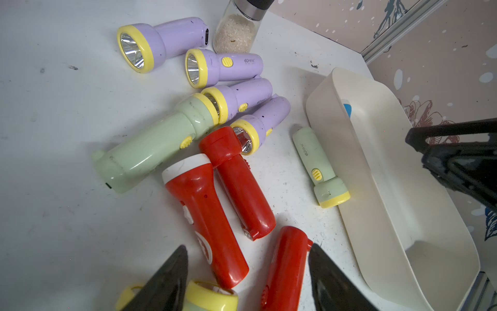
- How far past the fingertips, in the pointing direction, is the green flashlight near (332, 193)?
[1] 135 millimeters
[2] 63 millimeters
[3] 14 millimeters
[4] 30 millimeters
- 1
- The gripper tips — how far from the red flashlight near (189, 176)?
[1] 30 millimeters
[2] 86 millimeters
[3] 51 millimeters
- 2
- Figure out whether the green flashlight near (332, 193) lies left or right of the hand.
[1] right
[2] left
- 1
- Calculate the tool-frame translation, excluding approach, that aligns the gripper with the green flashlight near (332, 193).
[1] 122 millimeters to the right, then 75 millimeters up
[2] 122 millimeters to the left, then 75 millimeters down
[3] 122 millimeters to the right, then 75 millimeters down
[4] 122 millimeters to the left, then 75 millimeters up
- 3
